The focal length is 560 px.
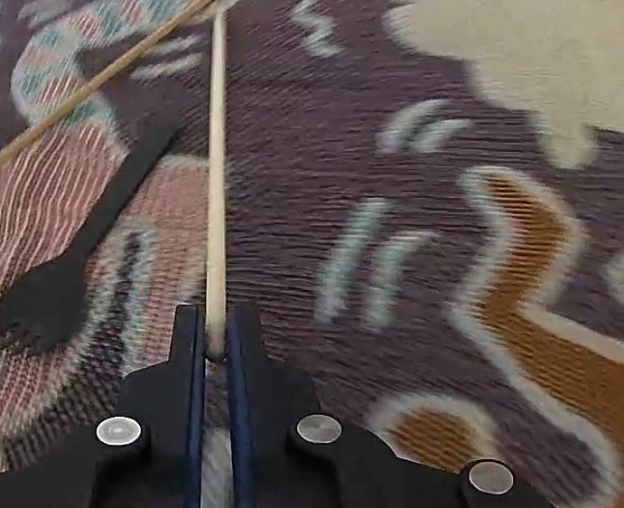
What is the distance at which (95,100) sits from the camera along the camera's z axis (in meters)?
0.22

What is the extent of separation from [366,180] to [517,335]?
0.07m

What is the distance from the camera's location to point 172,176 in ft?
0.65

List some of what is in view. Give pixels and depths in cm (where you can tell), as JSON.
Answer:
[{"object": "black fork", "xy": [94, 228], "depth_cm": 18.6}, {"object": "pale chopstick", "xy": [218, 155]}, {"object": "patterned cloth", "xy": [518, 192], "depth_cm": 18.3}]

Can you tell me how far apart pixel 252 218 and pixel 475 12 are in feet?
0.49

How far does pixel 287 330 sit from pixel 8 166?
140 mm

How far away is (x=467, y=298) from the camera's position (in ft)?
0.54

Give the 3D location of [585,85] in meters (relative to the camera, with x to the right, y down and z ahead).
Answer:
(0.118, -0.065, 0.207)

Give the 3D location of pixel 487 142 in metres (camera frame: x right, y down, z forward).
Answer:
(0.065, -0.039, 0.195)

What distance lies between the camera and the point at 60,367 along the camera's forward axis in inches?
6.30

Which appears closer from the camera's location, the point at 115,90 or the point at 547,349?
the point at 547,349

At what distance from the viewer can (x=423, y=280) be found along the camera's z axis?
169 millimetres

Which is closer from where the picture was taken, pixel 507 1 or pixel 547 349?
pixel 547 349

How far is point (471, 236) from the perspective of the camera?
176 mm

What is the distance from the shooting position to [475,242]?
0.573 feet

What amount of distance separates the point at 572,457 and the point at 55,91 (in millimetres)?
250

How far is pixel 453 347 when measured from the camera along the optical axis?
0.516 ft

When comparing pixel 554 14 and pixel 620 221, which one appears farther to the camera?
pixel 554 14
